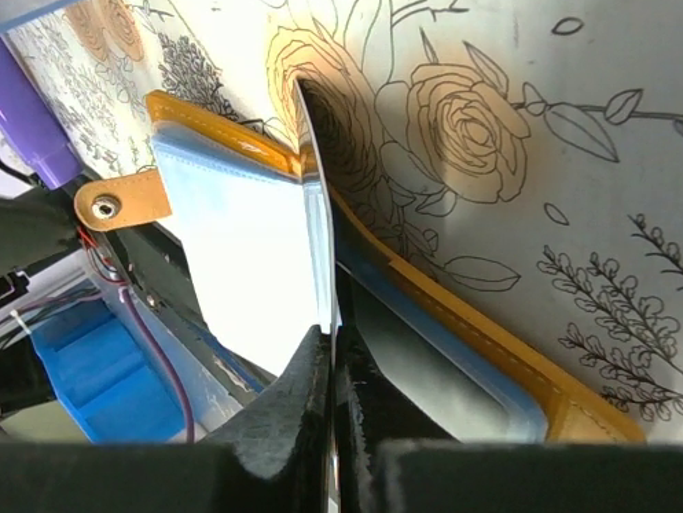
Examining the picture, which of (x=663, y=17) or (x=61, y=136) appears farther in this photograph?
(x=61, y=136)

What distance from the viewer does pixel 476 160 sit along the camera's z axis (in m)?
0.102

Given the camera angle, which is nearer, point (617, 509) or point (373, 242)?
point (617, 509)

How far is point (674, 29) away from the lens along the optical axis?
6.6 centimetres

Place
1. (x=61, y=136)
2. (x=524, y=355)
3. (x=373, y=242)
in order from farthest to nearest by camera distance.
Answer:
(x=61, y=136) > (x=373, y=242) > (x=524, y=355)

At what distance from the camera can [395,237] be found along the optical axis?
0.136 m

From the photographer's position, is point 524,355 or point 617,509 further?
point 524,355

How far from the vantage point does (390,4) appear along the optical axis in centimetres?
9.7

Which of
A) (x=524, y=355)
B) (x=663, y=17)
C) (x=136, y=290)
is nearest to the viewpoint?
(x=663, y=17)

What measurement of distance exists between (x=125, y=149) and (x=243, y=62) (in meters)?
0.161

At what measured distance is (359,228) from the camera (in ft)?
0.473

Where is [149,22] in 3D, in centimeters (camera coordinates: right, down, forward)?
(-5.8, -7.0, 17.8)

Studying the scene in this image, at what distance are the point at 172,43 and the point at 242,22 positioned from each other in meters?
0.046

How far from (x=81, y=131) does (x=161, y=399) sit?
20.65 inches

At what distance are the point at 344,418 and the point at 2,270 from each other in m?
0.161

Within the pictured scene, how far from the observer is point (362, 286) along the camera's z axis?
5.58 inches

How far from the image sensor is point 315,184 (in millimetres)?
135

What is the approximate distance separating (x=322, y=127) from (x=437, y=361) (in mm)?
58

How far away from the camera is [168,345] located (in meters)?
0.535

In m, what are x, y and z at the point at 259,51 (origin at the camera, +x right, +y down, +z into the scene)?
(-0.019, -0.047, 0.138)

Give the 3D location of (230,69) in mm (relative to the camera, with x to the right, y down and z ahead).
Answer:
(-29, -49, 154)

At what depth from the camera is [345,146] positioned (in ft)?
0.430

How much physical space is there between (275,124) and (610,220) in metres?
0.090
